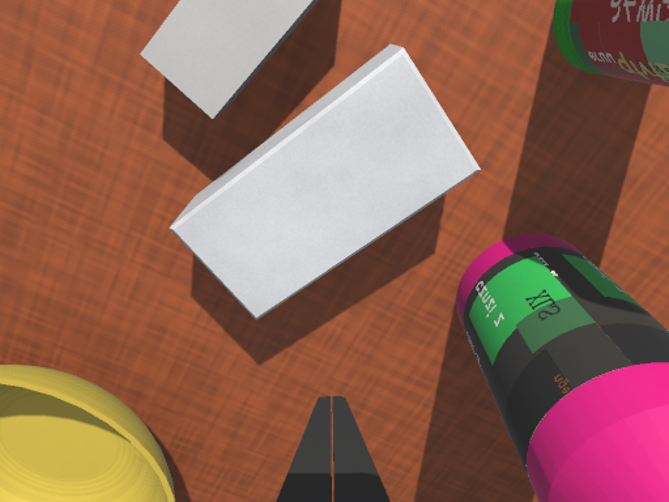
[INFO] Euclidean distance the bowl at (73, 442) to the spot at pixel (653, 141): 318 mm.
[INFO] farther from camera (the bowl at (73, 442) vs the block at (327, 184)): The bowl.
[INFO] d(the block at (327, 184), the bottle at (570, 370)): 96 mm.
